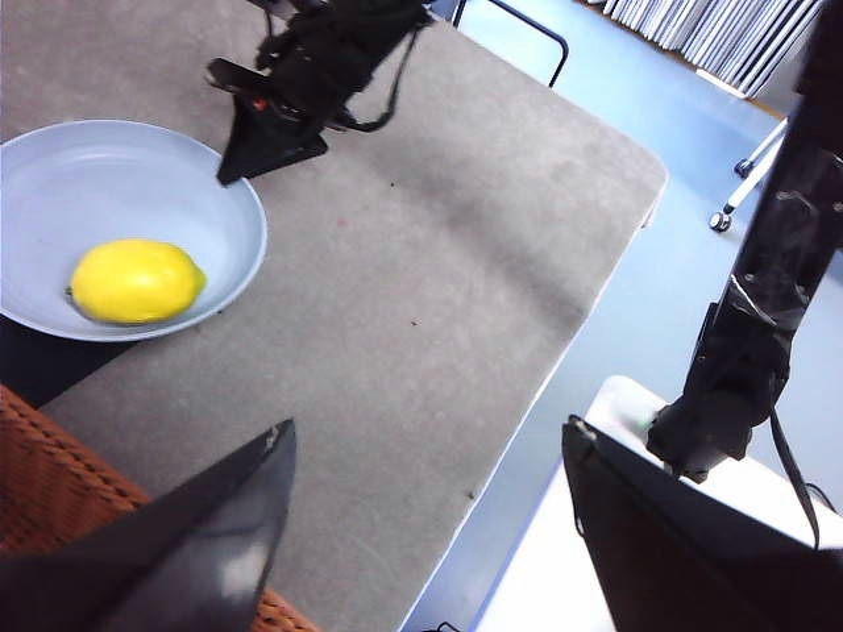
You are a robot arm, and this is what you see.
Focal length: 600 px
**Find the offset of the wicker basket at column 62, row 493 from the fingertip point, expressed in the gripper frame. (Unit: millimeters) Return JSON. Positive means left and down and forward.**
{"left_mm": 211, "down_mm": 143, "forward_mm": 171}

**Figure out whether the lemon lies left or right of the hand. Return JSON.**
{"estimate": "left"}

**How far is the lemon from me, looking through this camera? (Unit: millimeters) Return JSON.**
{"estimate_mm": 424}

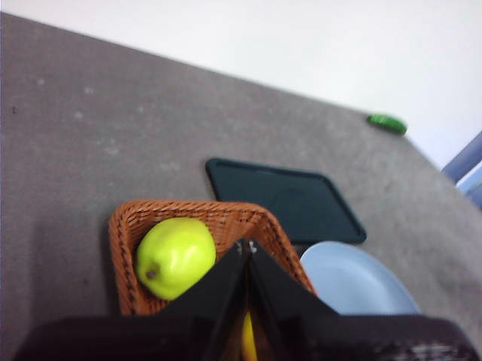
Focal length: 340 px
**Find the offset of the green apple from the fingertip point, expressed in the gripper frame. (Unit: millimeters) Return JSON. Use signs: + is left and down and forward.**
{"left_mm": 61, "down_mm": 90, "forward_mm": 141}

**Figure out whether the wicker basket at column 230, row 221 lies left or right of the hand. Return JSON.**
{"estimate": "left"}

**How far is the wicker basket from me, looking through this camera? (Unit: millimeters) Return JSON.**
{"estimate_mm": 407}

